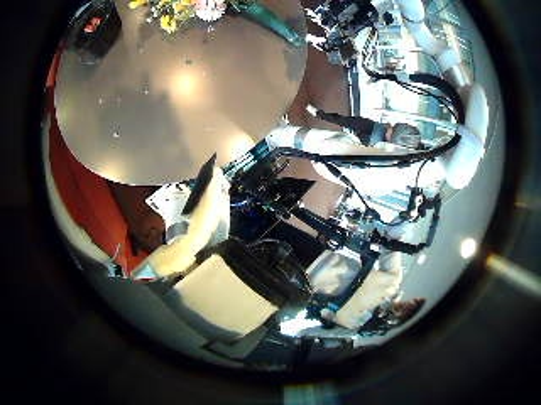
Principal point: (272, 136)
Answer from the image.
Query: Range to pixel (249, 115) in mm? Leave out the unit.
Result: 349
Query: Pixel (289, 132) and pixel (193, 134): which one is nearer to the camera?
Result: pixel (193, 134)
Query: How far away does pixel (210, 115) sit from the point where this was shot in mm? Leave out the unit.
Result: 282
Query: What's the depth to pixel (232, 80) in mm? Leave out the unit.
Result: 297
